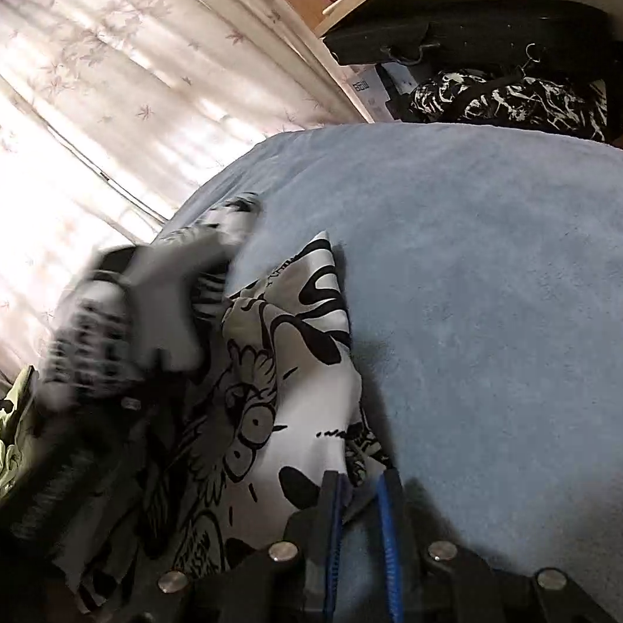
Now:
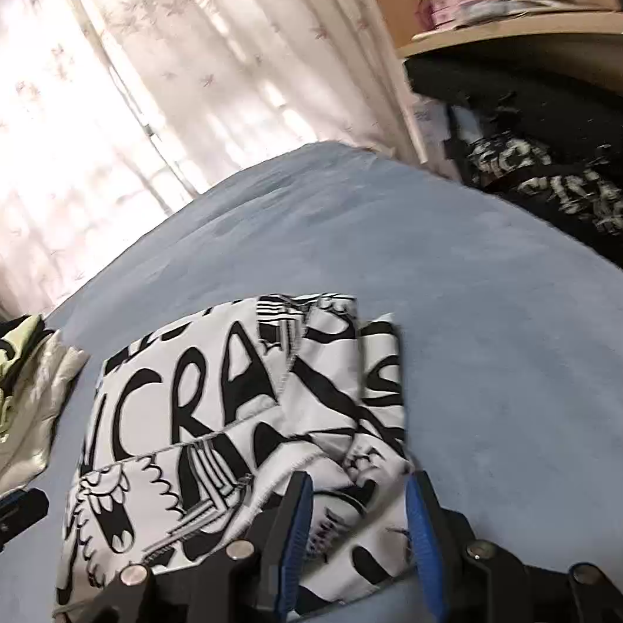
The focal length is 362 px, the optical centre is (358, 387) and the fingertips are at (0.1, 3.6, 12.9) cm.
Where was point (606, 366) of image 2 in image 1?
[576, 201]
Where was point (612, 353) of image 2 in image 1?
[579, 188]
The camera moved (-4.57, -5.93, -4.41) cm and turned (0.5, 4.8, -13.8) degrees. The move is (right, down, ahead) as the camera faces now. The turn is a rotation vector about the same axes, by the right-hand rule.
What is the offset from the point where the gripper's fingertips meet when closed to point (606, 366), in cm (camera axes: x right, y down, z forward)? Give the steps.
Same point in image 1: (576, 201)
Lens distortion: too large to triangulate
Depth ≈ 21.4 cm
Right of the camera ≈ 17.7 cm
Down from the camera ≈ -1.5 cm
From the fingertips = (right, down, depth) - fingertips = (17.7, -1.5, 21.4) - (0.1, 3.6, 12.9) = (17.6, -5.1, 8.5) cm
Is that point where the fingertips would close? no
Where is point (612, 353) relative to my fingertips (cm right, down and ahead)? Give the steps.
Same point in image 1: (579, 188)
Lens distortion: too large to triangulate
Depth ≈ 21.7 cm
Right of the camera ≈ 18.7 cm
Down from the camera ≈ -2.5 cm
From the fingertips = (right, down, depth) - fingertips = (18.7, -2.5, 21.7) - (0.1, 3.6, 12.9) = (18.6, -6.1, 8.8) cm
Is that point where the fingertips would close? no
